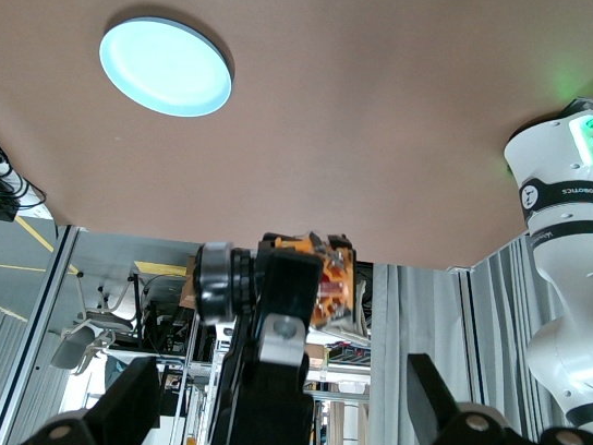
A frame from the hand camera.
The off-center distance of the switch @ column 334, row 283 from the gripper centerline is 3.2 cm to the right.
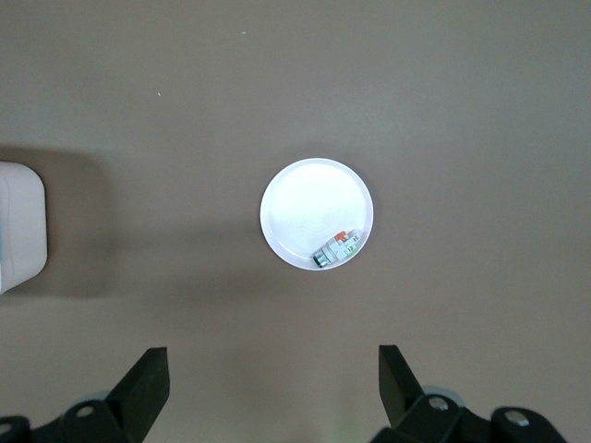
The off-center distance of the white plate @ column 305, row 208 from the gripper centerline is 2.8 cm to the right.
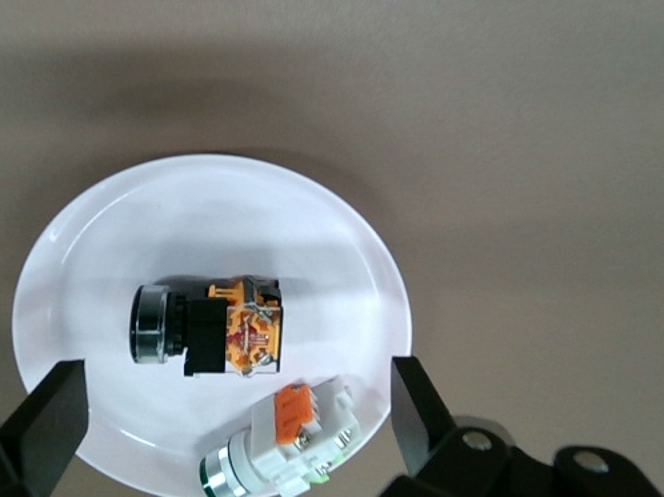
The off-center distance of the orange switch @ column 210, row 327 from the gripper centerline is 1.6 cm to the left.
